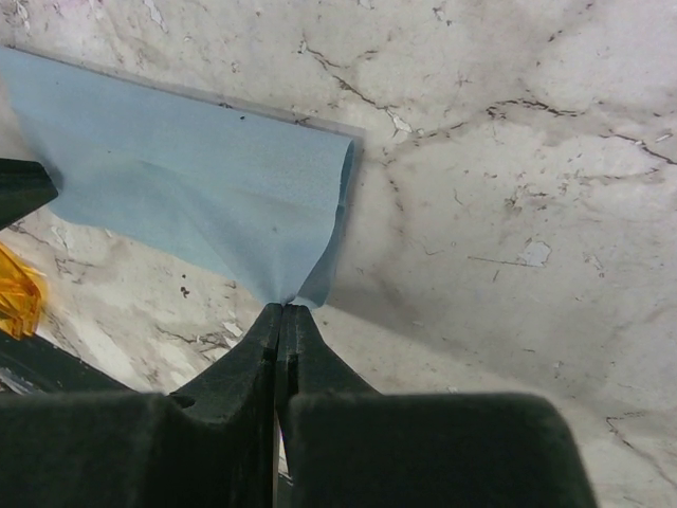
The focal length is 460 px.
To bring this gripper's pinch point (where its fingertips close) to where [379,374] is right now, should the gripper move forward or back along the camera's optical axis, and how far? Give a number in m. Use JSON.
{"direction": "forward", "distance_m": 0.019}

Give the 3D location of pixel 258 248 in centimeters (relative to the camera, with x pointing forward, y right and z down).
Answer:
(15.3, -2.7, -0.2)

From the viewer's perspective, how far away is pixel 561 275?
0.125 meters

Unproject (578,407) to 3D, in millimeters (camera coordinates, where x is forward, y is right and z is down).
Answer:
(143, 72, 47)

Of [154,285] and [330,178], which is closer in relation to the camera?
[330,178]

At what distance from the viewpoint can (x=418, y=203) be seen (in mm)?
130

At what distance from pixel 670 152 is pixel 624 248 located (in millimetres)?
24

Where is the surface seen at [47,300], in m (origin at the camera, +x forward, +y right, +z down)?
(0.234, -0.157, 0.025)

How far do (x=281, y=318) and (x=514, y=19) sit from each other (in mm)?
91

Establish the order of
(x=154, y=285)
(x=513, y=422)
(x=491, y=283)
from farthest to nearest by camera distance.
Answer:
(x=154, y=285)
(x=491, y=283)
(x=513, y=422)

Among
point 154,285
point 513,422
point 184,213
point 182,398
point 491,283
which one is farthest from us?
point 154,285

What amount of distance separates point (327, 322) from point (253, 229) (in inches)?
1.69

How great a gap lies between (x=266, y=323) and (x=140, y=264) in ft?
0.310

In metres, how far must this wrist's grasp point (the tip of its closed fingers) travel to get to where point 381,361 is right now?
0.041

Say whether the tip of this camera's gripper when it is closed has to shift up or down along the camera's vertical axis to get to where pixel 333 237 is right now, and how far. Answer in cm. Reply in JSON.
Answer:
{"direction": "up", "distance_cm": 2.4}

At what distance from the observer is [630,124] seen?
10.3 cm

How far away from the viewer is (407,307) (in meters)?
0.148

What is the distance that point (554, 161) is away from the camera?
0.367 ft

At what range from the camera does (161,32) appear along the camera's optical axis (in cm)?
13.3

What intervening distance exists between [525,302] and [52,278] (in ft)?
0.713

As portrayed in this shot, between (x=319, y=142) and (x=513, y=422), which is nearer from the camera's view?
(x=513, y=422)

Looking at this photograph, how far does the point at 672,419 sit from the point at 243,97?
0.499 ft

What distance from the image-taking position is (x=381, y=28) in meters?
0.111

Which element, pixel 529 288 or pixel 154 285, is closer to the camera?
pixel 529 288

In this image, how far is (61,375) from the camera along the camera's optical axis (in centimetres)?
27.2

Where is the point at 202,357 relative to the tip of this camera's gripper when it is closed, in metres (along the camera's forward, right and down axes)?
(0.057, -0.045, 0.028)

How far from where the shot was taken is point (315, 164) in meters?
0.130
